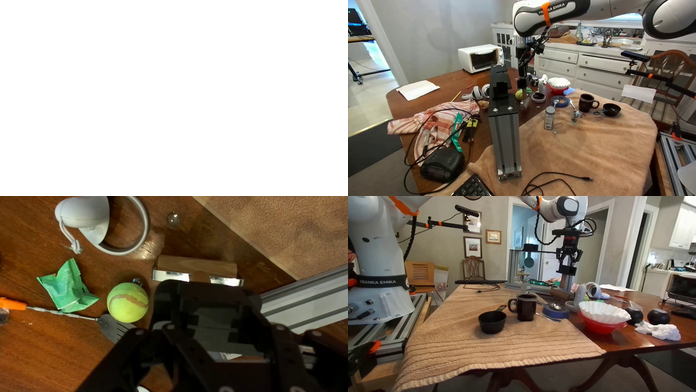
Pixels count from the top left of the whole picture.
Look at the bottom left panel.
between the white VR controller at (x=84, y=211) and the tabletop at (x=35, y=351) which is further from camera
tabletop

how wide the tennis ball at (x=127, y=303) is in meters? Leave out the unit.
0.062

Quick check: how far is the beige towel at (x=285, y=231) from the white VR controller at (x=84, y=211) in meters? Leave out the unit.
0.298

